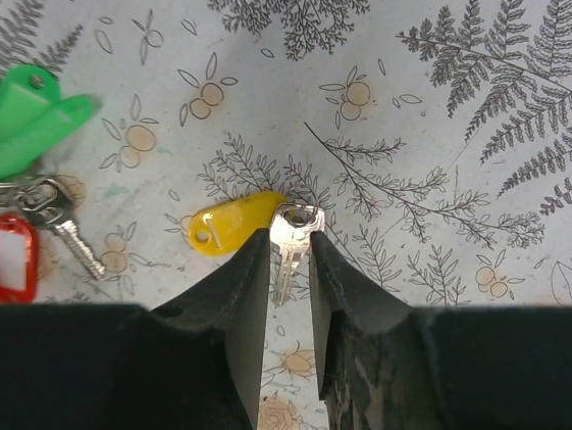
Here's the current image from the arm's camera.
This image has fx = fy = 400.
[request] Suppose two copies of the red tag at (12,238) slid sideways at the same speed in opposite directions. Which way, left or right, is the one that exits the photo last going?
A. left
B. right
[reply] B
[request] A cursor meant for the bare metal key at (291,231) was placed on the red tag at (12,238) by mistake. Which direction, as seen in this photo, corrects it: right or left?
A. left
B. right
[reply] B
